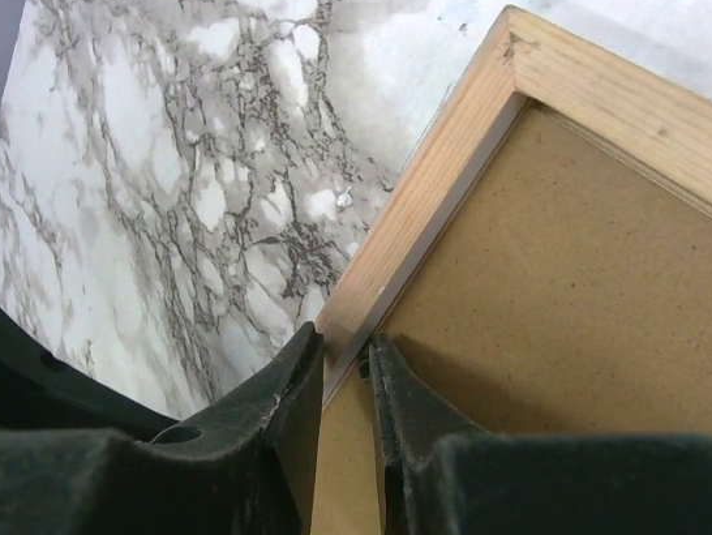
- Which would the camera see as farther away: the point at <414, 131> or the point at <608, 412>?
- the point at <414, 131>
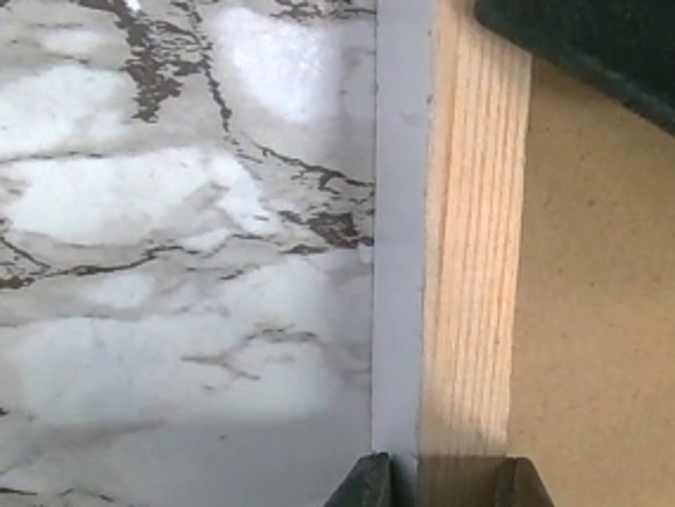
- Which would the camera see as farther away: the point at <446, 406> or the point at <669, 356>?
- the point at <669, 356>
